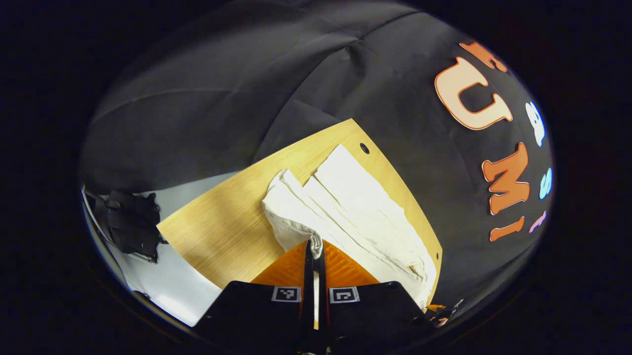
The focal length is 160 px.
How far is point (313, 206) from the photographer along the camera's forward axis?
0.30 metres

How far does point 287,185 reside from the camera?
29.3 centimetres

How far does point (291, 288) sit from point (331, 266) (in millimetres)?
40

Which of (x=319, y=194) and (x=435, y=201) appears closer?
(x=319, y=194)

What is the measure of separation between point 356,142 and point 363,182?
0.22 meters

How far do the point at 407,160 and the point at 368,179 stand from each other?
0.37 metres

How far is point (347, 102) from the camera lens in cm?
63.9

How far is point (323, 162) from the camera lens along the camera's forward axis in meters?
0.40

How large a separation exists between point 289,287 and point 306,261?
0.04 meters

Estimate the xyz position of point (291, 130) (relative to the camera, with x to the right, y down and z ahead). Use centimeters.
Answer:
(-11.2, -26.7, 69.9)

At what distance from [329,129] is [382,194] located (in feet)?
1.03

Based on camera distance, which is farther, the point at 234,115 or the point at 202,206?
the point at 234,115

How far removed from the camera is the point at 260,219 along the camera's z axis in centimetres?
24.0

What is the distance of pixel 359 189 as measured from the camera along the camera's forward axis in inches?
17.61

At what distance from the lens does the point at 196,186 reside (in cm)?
78.7

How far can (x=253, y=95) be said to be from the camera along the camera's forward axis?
44.9 cm

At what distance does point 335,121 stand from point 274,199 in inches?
24.92

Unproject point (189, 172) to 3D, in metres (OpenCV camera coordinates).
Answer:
(-0.685, -0.051, 0.657)

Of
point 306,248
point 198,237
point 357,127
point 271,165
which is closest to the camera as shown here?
point 306,248

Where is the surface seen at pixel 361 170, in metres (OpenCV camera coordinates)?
(0.152, -0.039, 0.506)

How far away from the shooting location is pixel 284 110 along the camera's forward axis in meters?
0.58

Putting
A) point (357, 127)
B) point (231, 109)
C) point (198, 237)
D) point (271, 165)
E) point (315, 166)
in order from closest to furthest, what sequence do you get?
point (198, 237)
point (271, 165)
point (315, 166)
point (231, 109)
point (357, 127)

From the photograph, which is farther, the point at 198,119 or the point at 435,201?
the point at 435,201
